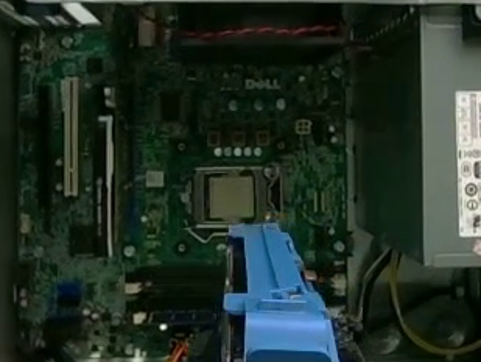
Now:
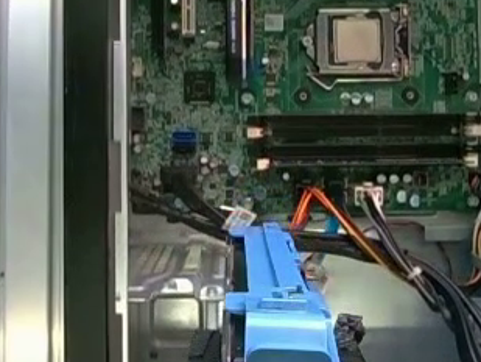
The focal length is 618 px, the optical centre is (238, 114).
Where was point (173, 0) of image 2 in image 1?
[58, 162]
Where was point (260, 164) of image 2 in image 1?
[136, 319]
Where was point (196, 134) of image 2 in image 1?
[81, 285]
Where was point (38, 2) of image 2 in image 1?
out of view
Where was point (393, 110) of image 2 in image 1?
hidden
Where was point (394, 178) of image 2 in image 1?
hidden
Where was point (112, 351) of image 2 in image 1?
out of view
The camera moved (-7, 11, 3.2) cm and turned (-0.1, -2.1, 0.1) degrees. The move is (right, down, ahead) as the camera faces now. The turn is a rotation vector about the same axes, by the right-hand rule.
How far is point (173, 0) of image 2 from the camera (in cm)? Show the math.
In image 1: (58, 162)
Lens distortion: small
Without the rotation = (58, 162) rotated by (0.1, 2.1, -0.1) degrees = (82, 161)
Parallax in y = 161 - 0 = 161 px
Pixels from centre = 161 - 114 = 47 px
Depth = (focal length × move down - pixels from centre × move ahead) / parallax = (618 × 11 - 47 × 3.2) / 161 = (6798 - 150.4) / 161 = 6647.6 / 161 = 41.3 cm
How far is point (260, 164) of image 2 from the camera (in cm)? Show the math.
In image 1: (136, 319)
Lens distortion: small
Without the rotation = (136, 319) rotated by (0.1, 2.1, -0.1) degrees = (160, 317)
Parallax in y = 317 - 164 = 153 px
Pixels from centre = 317 - 114 = 203 px
Depth = (focal length × move down - pixels from centre × move ahead) / parallax = (618 × 11 - 203 × 3.2) / 153 = (6798 - 649.6) / 153 = 6148.4 / 153 = 40.2 cm
